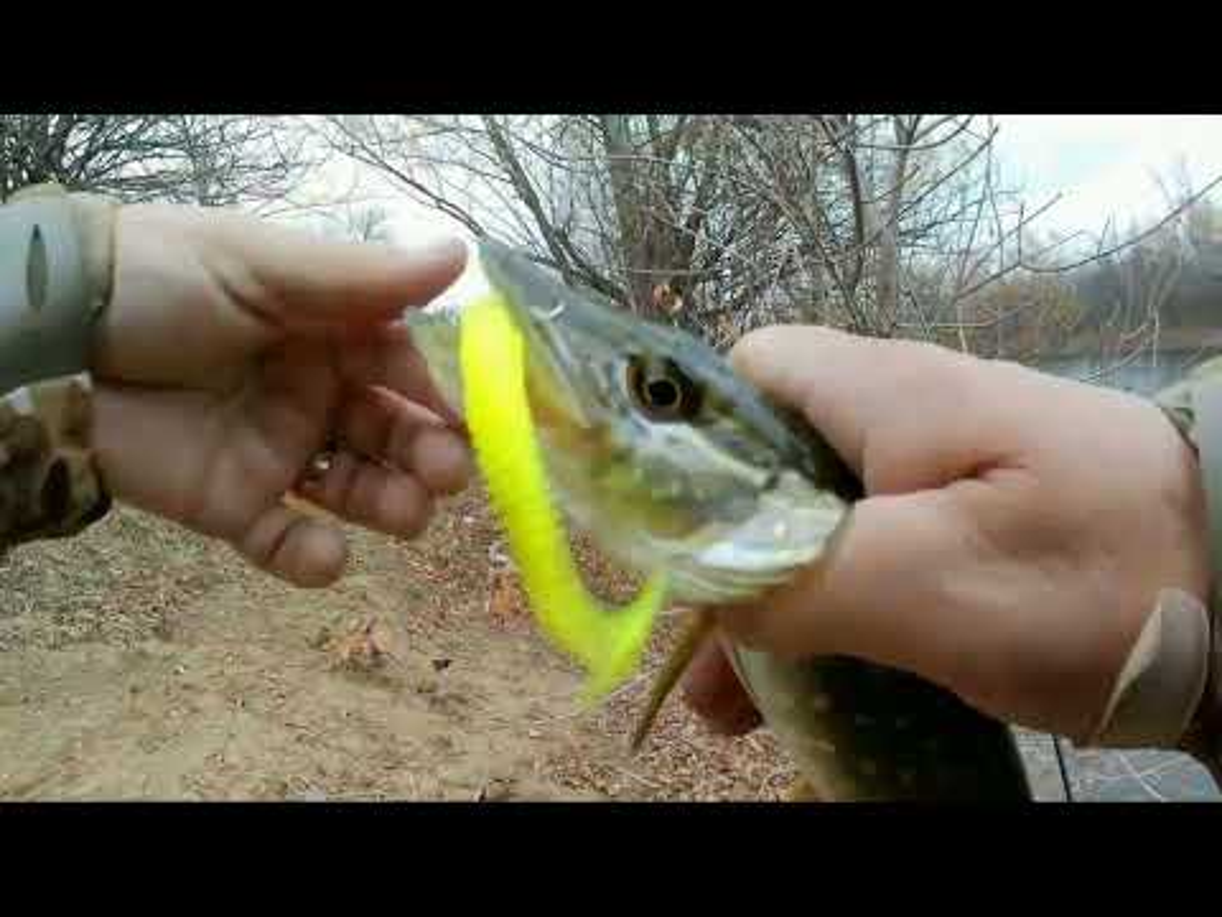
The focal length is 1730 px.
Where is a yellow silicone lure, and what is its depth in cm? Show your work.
Pixel: (538, 513)
Endpoints: (462, 314), (614, 686)
Span in pixels = √((614 − 462)² + (686 − 314)²) = 402 px
Real span ≈ 8.5 cm
Distance from the camera = focal length × real span ÷ span in pixels = 1730 × 8.5 ÷ 402 = 36.6 cm
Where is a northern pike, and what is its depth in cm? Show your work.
Pixel: (719, 528)
Endpoints: (479, 243), (963, 798)
Span in pixels = √((963 − 479)² + (798 − 243)²) = 736 px
Real span ≈ 16.1 cm
Distance from the camera = focal length × real span ÷ span in pixels = 1730 × 16.1 ÷ 736 = 37.8 cm
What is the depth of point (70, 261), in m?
0.507
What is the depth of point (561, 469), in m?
0.367
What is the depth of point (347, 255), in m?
0.498
